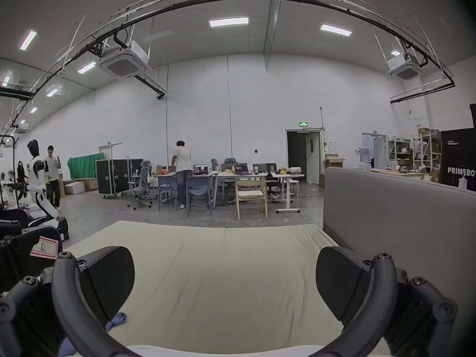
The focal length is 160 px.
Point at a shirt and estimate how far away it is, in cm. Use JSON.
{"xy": [182, 154], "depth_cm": 371.7}
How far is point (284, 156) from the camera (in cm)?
579.5
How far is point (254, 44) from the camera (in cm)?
496.9
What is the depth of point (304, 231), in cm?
117.8
